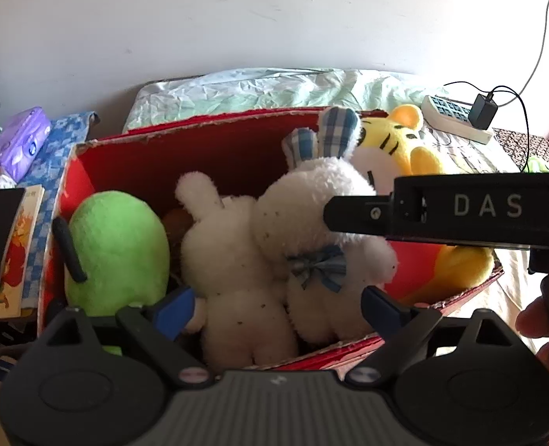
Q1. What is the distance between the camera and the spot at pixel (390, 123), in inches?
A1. 8.5 inches.

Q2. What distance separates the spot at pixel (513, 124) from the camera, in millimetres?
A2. 833 millimetres.

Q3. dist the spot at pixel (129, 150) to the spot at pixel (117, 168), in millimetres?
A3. 24 millimetres.

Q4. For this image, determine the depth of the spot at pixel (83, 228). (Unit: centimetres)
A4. 14.3 centimetres.

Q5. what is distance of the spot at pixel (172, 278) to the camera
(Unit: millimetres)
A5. 203 millimetres.

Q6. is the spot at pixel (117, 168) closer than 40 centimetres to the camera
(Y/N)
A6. Y.

